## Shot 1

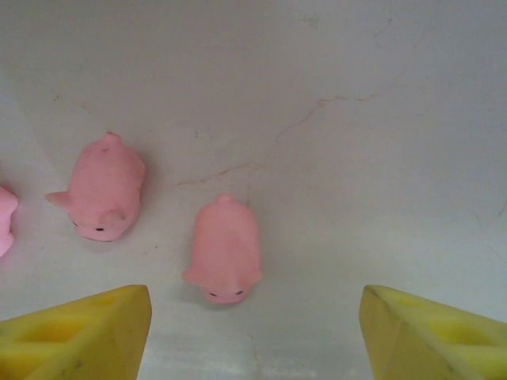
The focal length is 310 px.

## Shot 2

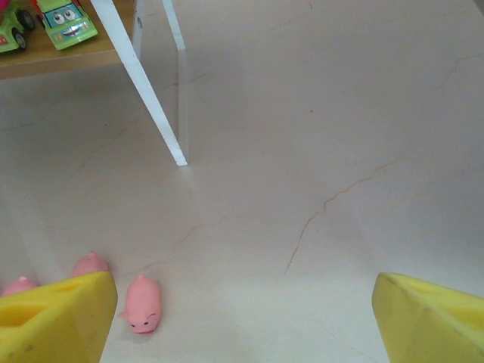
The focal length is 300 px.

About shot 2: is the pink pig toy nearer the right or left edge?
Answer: Left.
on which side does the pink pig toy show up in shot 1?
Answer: Left.
